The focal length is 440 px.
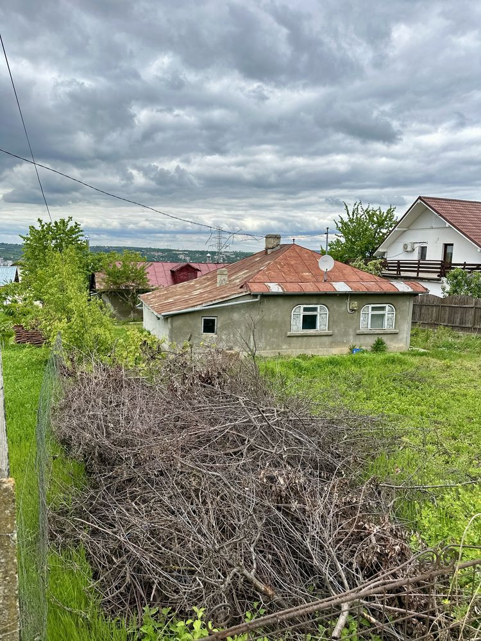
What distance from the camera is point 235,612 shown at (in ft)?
11.0

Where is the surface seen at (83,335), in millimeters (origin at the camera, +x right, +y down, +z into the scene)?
(-3372, 323, 9508)

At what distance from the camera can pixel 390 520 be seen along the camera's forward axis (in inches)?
170

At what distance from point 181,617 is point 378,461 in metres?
3.64

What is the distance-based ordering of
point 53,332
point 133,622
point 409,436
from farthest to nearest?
point 53,332, point 409,436, point 133,622

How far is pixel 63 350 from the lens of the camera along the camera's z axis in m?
8.68

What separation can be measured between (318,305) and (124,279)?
2245cm

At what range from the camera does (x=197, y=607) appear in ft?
10.4

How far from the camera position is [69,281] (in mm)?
12148

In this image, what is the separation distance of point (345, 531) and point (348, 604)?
2.09ft

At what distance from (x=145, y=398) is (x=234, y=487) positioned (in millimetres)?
2608

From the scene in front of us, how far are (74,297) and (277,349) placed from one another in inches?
312

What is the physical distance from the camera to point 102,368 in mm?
7512

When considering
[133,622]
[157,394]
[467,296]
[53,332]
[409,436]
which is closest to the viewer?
[133,622]

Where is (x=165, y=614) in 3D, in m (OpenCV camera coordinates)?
(-0.55, 2.18, 3.29)

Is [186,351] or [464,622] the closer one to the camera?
[464,622]

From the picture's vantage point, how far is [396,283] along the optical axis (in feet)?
57.1

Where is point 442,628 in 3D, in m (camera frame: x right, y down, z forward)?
(1.39, 2.12, 3.05)

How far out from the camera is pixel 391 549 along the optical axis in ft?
11.4

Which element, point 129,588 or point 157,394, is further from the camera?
point 157,394

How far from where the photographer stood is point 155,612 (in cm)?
333

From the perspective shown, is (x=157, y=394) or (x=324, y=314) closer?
(x=157, y=394)

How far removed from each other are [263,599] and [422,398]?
8.00 meters
